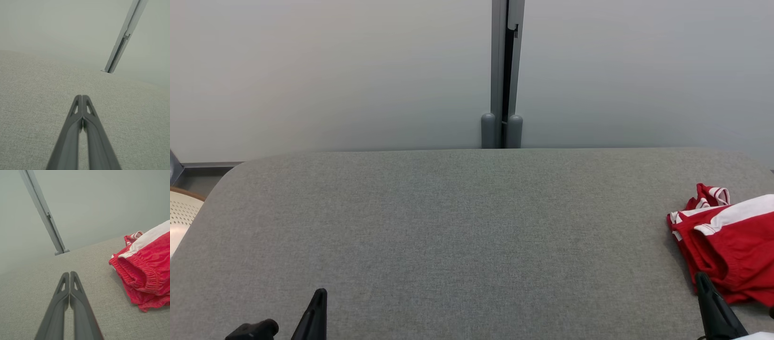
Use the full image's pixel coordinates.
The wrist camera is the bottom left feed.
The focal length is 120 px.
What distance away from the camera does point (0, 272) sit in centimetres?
89.1

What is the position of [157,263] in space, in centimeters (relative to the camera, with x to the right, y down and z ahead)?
(12.2, 1.4, 21.4)

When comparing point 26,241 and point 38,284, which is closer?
point 38,284

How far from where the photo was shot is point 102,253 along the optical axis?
1.346 ft

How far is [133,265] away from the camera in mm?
228

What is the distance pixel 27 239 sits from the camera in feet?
2.548

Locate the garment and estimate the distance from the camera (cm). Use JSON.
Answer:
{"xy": [166, 264], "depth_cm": 20.7}

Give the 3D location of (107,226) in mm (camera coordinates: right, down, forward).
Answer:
(136, -176, 776)

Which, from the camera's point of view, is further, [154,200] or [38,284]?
[154,200]

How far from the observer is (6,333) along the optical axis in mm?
227

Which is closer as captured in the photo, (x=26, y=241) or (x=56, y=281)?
(x=56, y=281)

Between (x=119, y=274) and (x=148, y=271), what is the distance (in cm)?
7.1

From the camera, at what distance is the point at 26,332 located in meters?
0.220

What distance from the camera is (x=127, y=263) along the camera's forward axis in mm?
251

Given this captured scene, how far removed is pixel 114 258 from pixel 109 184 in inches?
21.42

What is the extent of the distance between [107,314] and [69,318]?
0.073m

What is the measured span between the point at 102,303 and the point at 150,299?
0.085 metres

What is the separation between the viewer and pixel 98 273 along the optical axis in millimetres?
321
